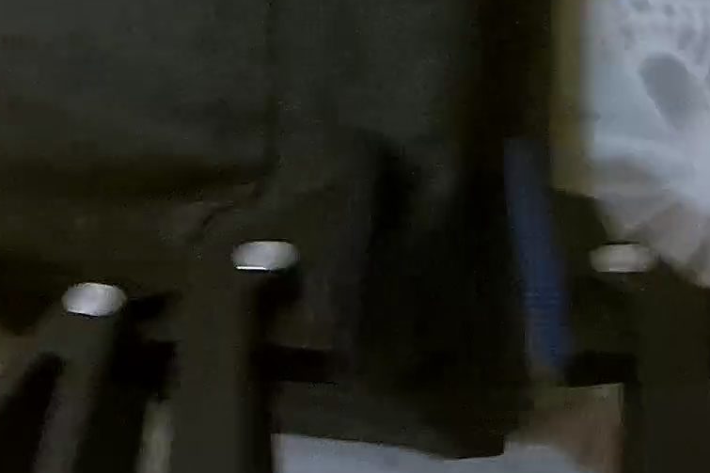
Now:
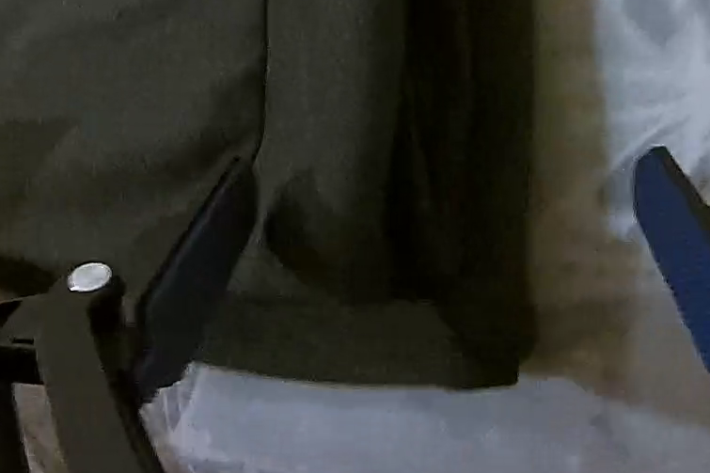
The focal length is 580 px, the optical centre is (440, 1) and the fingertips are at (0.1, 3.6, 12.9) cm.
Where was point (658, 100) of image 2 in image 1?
[667, 176]
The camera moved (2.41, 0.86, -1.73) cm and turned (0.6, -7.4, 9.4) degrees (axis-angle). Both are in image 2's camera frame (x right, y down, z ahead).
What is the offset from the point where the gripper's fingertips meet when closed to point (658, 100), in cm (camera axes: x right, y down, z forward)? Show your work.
In image 1: (667, 176)
Lens distortion: too large to triangulate
Depth ≈ 14.4 cm
Right of the camera ≈ 5.8 cm
Down from the camera ≈ 2.6 cm
Offset = (right, down, depth) − fingertips = (5.8, 2.6, 14.4) − (0.1, 3.6, 12.9) = (5.7, -1.0, 1.5) cm
Would closing now pinch that exact spot? no
